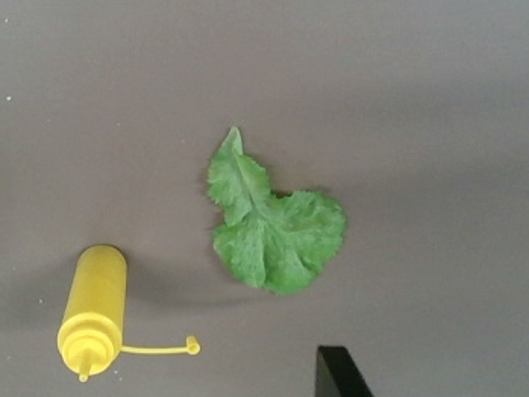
Which way, left or right in the camera's view, would the yellow squeeze bottle at pixel (91, 328) move if kicked on the side turned away from the green lettuce leaf?
Right
To push the green lettuce leaf closer to the yellow squeeze bottle at pixel (91, 328), which way in the camera image should the gripper shove it, right or left?
Left
Scanning the photo from top to bottom, do you reach the green lettuce leaf before the yellow squeeze bottle at pixel (91, 328)?
Yes
